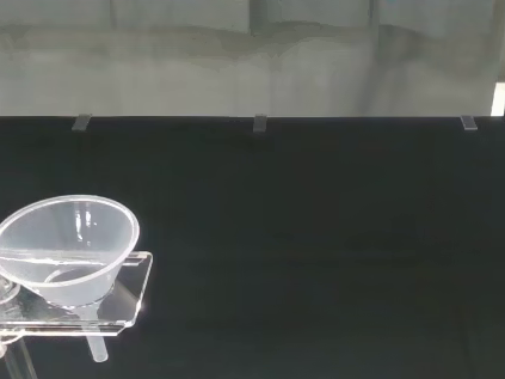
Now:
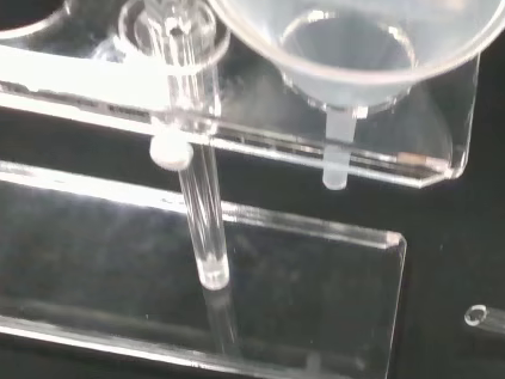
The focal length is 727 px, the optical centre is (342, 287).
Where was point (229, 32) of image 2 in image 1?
[18, 284]
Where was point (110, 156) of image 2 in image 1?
out of view
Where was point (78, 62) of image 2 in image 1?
out of view
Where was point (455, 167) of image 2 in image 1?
[132, 323]
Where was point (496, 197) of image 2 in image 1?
[244, 370]
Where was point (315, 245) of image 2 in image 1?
out of view
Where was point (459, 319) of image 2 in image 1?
out of view
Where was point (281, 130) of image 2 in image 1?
[45, 322]
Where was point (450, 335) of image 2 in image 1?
out of view
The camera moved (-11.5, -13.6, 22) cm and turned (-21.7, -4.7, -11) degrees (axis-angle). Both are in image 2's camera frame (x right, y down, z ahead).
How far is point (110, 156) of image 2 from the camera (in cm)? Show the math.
In image 1: out of view, so can't triangulate
Depth ≈ 42.3 cm
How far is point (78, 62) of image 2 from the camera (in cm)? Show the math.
In image 1: out of view, so can't triangulate
Depth ≈ 23.2 cm
